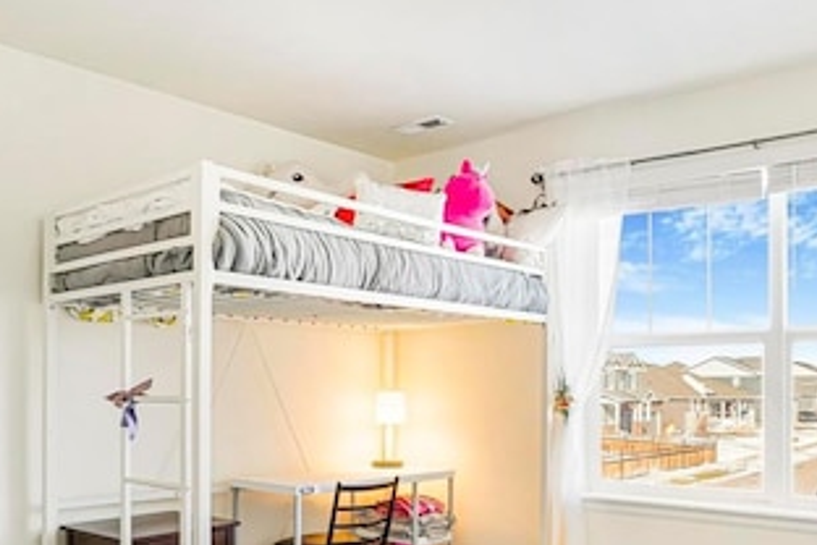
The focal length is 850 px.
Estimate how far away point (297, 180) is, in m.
4.098
